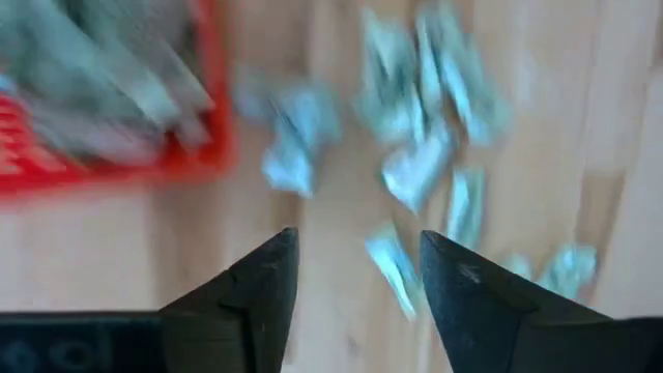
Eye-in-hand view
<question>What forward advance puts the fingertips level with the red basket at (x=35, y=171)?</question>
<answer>approx. 4.8 cm</answer>
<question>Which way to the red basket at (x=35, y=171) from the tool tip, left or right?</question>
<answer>left</answer>
